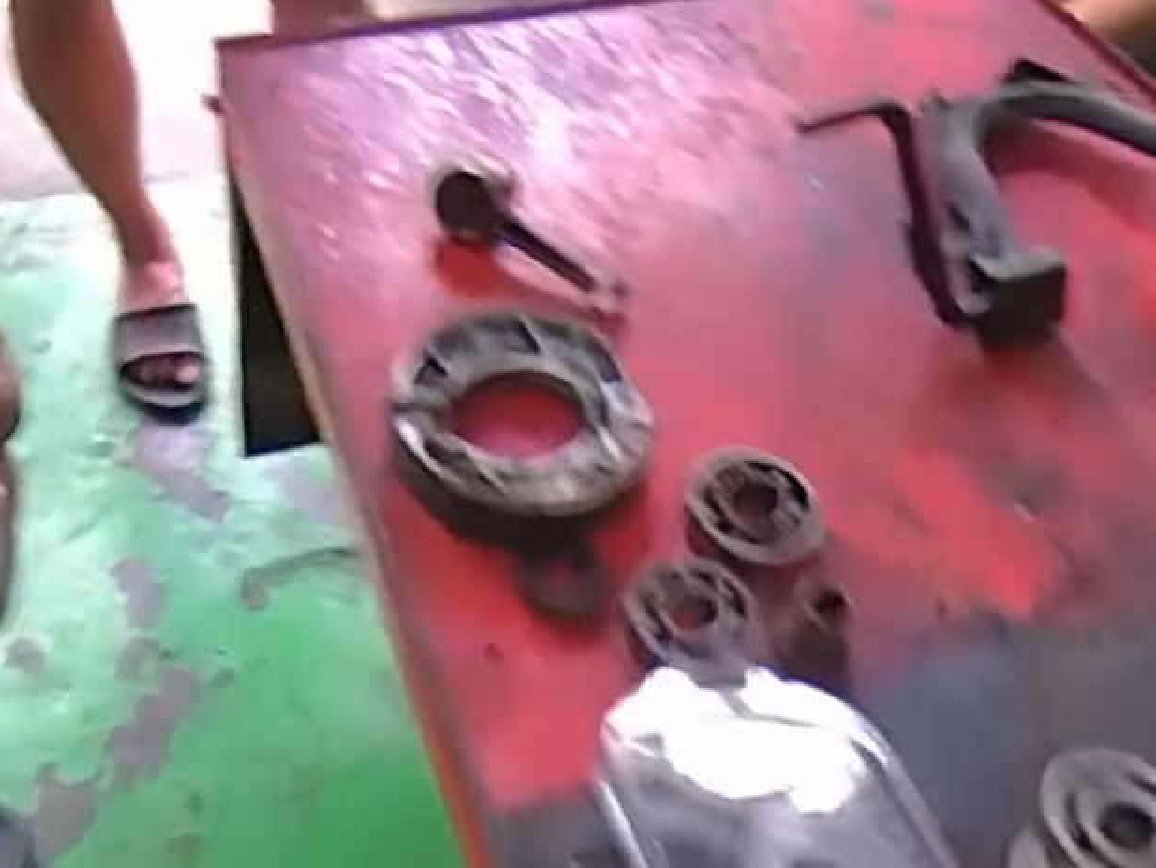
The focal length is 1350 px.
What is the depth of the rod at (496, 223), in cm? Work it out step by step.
Opposite edges: (434, 213), (598, 279)
Actual size ≈ 9.7 cm
Size in the image = √((598 − 434)² + (279 − 213)²) = 177 px
Depth = focal length × actual size ÷ size in the image = 1350 × 9.7 ÷ 177 = 74.0 cm
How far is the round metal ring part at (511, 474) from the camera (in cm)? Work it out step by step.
Opposite edges: (390, 415), (652, 415)
Actual size ≈ 12.4 cm
Size in the image = 652 − 390 = 262 px
Depth = focal length × actual size ÷ size in the image = 1350 × 12.4 ÷ 262 = 63.9 cm
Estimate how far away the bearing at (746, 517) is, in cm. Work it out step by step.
Opposite edges: (685, 511), (821, 512)
Actual size ≈ 6.2 cm
Size in the image = √((821 − 685)² + (512 − 511)²) = 136 px
Depth = focal length × actual size ÷ size in the image = 1350 × 6.2 ÷ 136 = 61.5 cm
